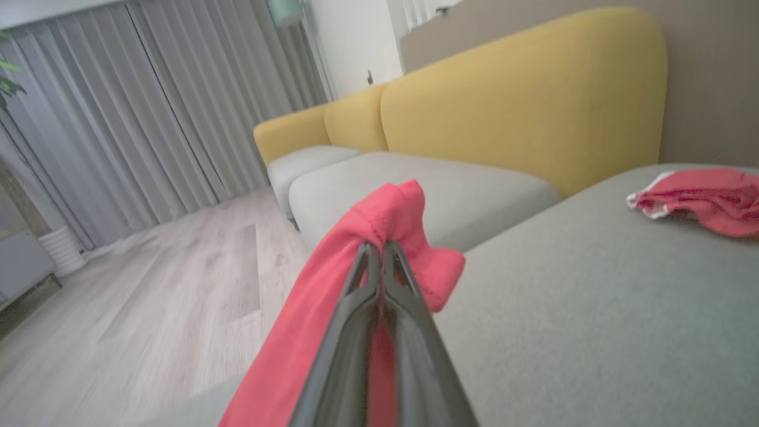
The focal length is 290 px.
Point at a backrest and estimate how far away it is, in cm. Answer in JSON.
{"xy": [538, 105], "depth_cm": 70.0}
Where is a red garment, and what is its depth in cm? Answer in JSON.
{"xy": [378, 224], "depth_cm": 10.3}
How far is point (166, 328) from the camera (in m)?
1.166
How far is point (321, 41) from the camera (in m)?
2.827
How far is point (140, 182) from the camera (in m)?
2.898
